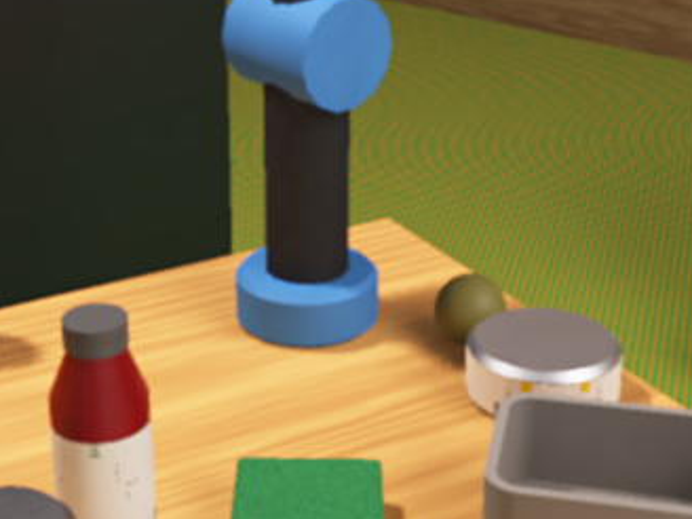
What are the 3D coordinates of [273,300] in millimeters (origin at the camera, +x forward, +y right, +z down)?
(929, -43, 24)

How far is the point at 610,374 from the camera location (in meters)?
0.859

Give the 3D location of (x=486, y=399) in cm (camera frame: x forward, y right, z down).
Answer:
(86.7, 7.6, 7.6)

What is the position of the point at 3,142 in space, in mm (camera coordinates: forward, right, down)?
(1238, -272, -93)

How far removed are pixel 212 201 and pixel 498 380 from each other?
556 mm

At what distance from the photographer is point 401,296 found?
100.7cm

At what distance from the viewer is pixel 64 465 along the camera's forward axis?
2.327ft

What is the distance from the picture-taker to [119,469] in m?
0.707

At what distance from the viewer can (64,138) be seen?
1265 mm

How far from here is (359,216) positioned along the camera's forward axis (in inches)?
113.79

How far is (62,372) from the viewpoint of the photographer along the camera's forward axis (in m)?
0.700

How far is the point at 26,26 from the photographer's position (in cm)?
121.2

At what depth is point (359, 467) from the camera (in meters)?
0.779
